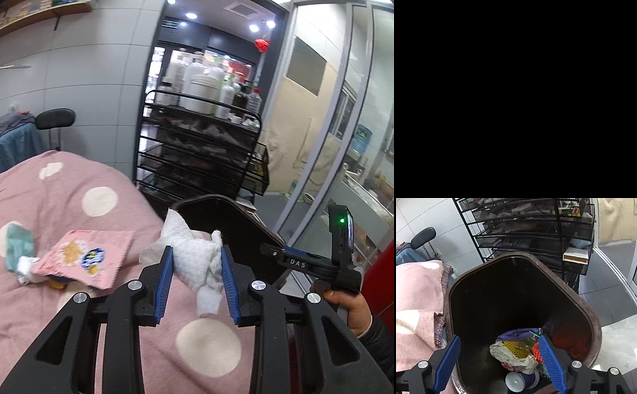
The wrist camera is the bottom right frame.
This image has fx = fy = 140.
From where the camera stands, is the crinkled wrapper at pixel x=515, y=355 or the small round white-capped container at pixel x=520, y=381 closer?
small round white-capped container
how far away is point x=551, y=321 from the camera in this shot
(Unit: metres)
0.336
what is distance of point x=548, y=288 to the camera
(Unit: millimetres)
269
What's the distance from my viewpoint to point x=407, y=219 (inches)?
35.9
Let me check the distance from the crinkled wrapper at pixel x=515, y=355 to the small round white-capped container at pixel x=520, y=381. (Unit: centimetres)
10.2
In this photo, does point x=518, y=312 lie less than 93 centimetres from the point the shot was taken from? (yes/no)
yes
